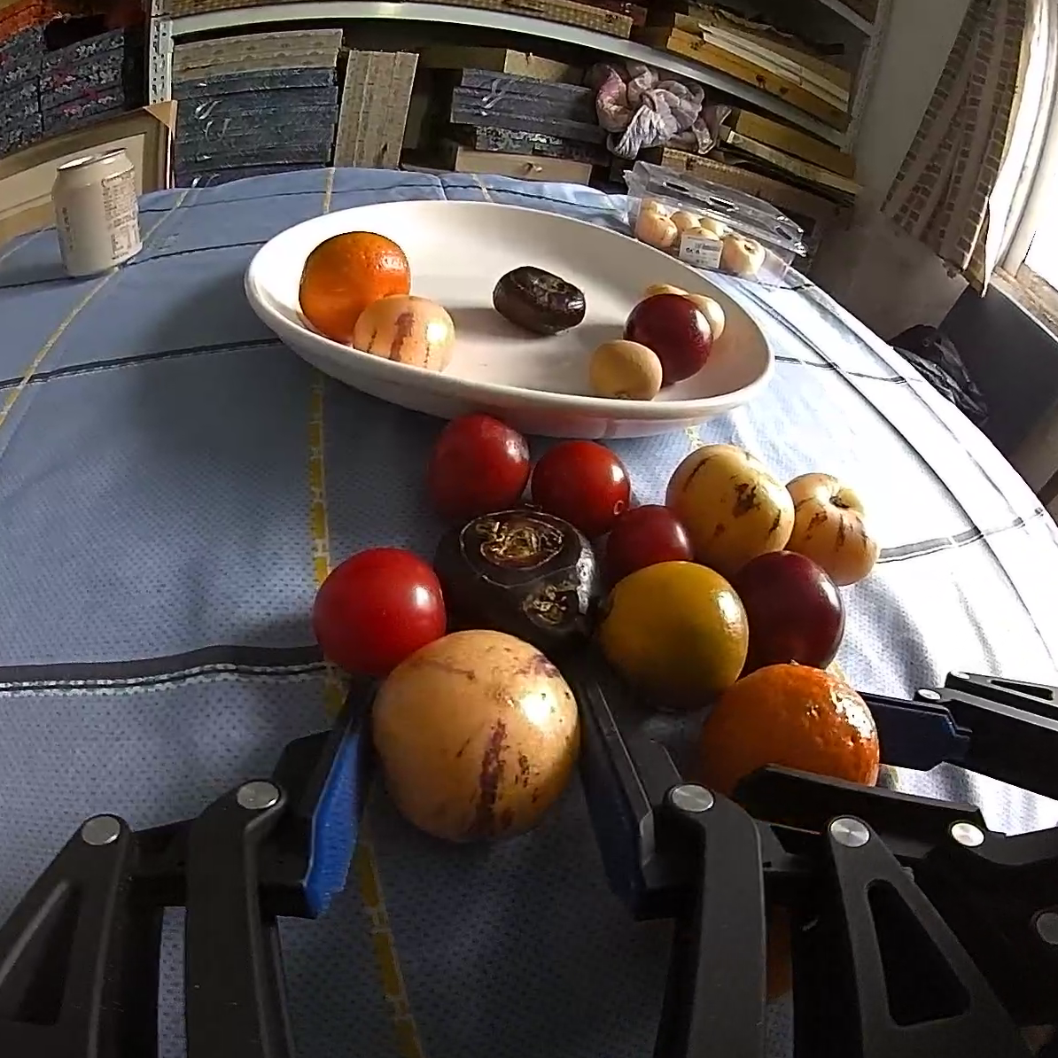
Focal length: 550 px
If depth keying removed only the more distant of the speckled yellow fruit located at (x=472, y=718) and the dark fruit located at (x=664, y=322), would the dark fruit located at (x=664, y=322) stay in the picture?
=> no
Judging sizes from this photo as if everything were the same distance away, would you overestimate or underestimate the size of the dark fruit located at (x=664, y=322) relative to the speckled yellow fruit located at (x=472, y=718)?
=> underestimate
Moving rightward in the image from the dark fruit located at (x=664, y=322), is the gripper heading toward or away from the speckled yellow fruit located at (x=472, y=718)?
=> away from
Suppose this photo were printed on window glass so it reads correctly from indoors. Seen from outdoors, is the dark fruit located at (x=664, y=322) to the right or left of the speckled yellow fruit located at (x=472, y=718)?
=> left
